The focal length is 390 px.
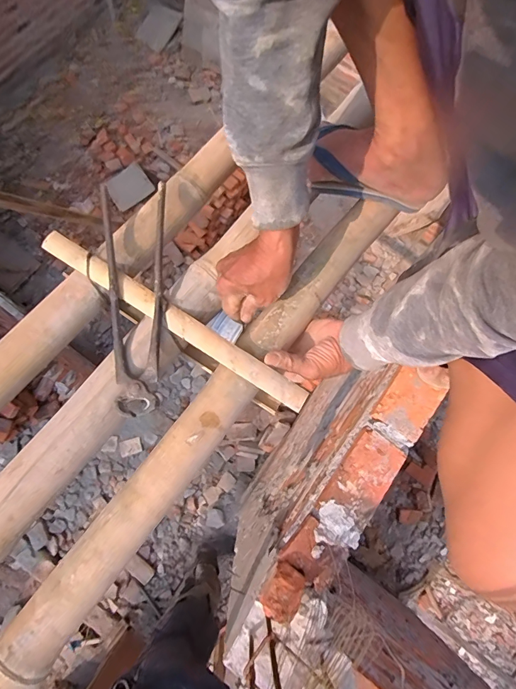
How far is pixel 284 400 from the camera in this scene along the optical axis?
461mm

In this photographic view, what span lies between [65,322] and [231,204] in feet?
1.979

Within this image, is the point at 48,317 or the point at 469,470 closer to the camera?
the point at 469,470

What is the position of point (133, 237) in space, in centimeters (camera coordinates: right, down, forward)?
(-17.1, -14.6, 53.8)

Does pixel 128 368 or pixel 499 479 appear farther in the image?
pixel 128 368

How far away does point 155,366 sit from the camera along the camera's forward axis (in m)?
0.466

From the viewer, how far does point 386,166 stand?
1.672ft

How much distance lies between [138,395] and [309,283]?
0.869ft

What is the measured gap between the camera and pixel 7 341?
488 mm

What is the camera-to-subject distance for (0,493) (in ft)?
1.413

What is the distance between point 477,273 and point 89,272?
0.445 metres

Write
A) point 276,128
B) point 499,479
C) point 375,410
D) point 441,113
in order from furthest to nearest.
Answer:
1. point 375,410
2. point 441,113
3. point 276,128
4. point 499,479

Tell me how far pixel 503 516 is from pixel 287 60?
399 millimetres

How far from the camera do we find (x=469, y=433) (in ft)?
1.109

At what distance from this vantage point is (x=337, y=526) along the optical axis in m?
0.599

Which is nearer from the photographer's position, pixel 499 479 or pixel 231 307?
pixel 499 479

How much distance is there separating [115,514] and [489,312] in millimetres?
423

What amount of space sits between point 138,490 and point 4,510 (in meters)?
0.140

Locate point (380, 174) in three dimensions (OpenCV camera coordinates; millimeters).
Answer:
(162, -225, 522)

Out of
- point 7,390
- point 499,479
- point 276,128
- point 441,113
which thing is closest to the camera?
point 499,479

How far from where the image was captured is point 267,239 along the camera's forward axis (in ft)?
1.434

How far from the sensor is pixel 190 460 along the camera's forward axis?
18.18 inches

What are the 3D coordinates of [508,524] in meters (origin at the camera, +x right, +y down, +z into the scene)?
(0.187, 0.134, 0.293)
